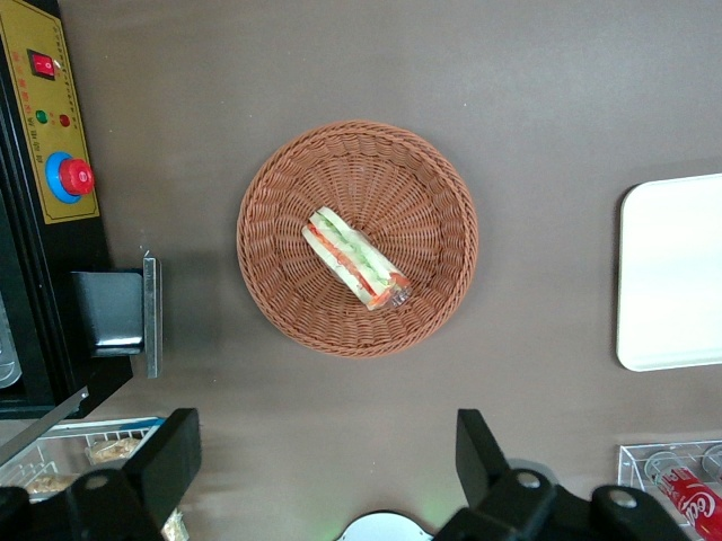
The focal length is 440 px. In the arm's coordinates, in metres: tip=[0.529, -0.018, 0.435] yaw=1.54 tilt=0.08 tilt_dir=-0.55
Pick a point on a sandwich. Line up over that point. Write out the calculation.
Sandwich: at (355, 259)
Where the gripper would land: (363, 250)
Offset right in the image ~ -0.009 m
Offset up in the image ~ -0.009 m
Image right, in the arm's axes = (cos(yaw), sin(yaw)) = (cos(1.54), sin(1.54)) = (0.031, 1.000)
Image up, in the arm's axes = (-sin(yaw), cos(yaw)) = (-1.000, 0.031)
Move = offset right * image right + offset up * image up = -0.009 * (0.031, 1.000) + (-0.009) * (-1.000, 0.031) = (0.009, -0.009) m
New position = tip + move = (0.529, -0.018) + (0.009, -0.009) = (0.538, -0.027) m
Length of the move = sqrt(0.009**2 + (-0.009)**2) = 0.013 m
Lined up to begin with (within 0.02 m)? 0.013 < 0.02, so yes
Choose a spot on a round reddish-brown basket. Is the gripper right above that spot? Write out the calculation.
Round reddish-brown basket: at (428, 192)
Where the gripper would land: (363, 250)
Offset right in the image ~ 0.079 m
Offset up in the image ~ 0.061 m
Image right, in the arm's axes = (cos(yaw), sin(yaw)) = (cos(1.54), sin(1.54)) = (0.031, 1.000)
Image up, in the arm's axes = (-sin(yaw), cos(yaw)) = (-1.000, 0.031)
Move = offset right * image right + offset up * image up = 0.079 * (0.031, 1.000) + 0.061 * (-1.000, 0.031) = (-0.059, 0.081) m
New position = tip + move = (0.529, -0.018) + (-0.059, 0.081) = (0.470, 0.063) m
Length of the move = sqrt((-0.059)**2 + 0.081**2) = 0.100 m
Lined up (within 0.02 m)? 0.100 >= 0.02, so no
